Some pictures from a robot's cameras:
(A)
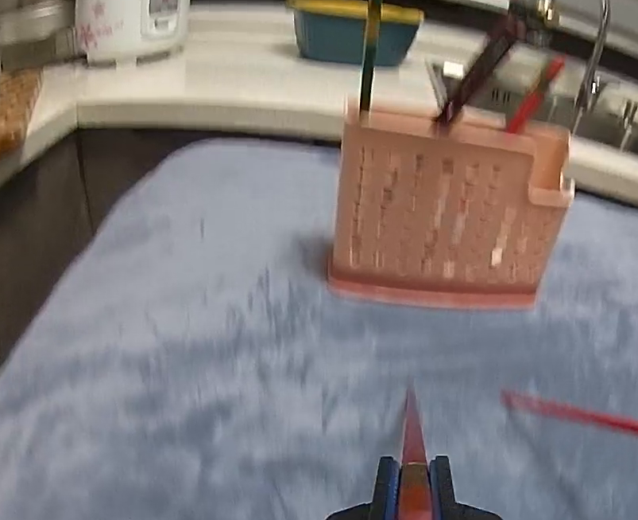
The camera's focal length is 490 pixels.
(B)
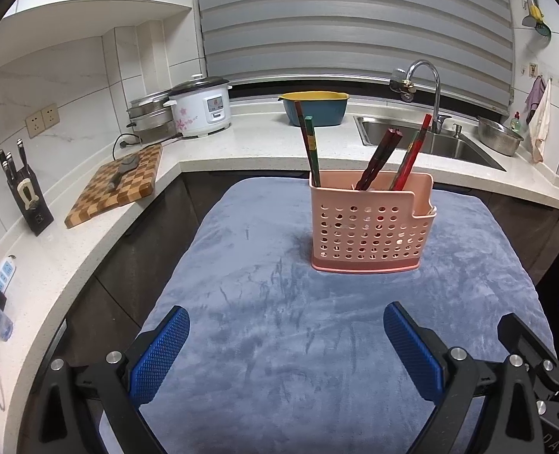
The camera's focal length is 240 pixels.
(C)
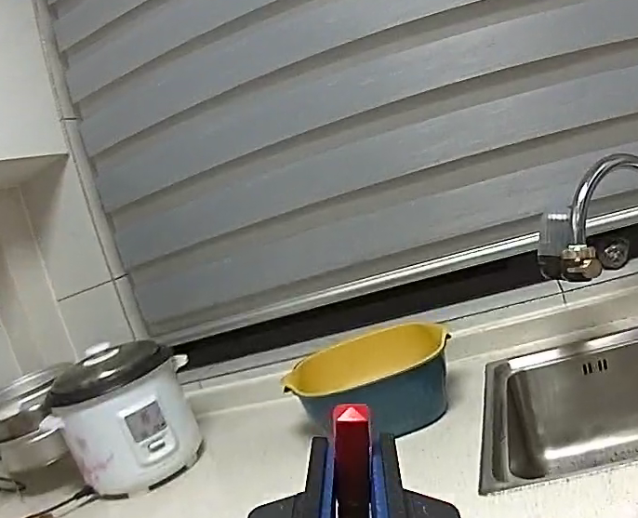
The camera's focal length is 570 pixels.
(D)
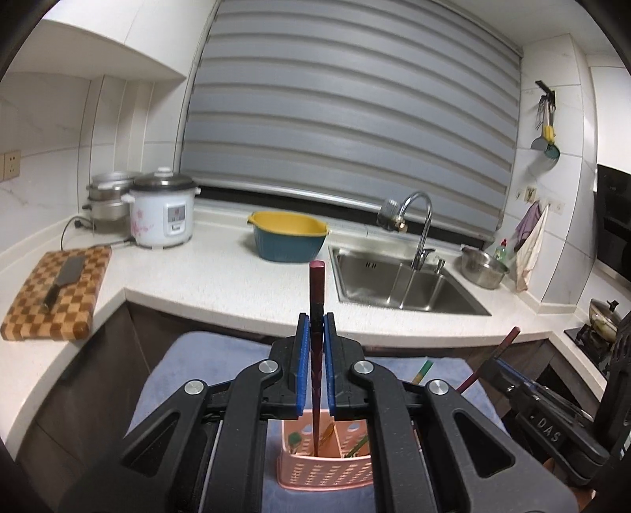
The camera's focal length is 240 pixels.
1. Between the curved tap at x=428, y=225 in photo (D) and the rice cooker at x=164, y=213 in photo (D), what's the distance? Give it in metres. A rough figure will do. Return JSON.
{"result_m": 0.95}
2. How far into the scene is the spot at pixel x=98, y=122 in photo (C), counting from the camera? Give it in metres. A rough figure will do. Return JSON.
{"result_m": 1.23}
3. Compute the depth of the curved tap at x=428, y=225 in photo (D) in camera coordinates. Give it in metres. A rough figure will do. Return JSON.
{"result_m": 0.90}
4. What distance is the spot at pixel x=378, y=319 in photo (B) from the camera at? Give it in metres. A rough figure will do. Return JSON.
{"result_m": 0.28}
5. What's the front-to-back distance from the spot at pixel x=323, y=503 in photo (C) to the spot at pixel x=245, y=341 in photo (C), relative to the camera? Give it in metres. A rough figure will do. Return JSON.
{"result_m": 1.18}
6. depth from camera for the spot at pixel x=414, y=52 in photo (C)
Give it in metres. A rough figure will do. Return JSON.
{"result_m": 1.02}
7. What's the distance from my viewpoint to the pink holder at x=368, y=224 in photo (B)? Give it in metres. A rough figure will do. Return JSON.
{"result_m": 0.30}
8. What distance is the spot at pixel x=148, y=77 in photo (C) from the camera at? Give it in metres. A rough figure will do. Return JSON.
{"result_m": 1.18}
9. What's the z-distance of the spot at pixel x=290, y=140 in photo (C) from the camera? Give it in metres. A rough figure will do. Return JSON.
{"result_m": 1.12}
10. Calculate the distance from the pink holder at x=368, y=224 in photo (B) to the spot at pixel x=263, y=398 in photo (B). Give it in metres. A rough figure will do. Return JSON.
{"result_m": 0.25}
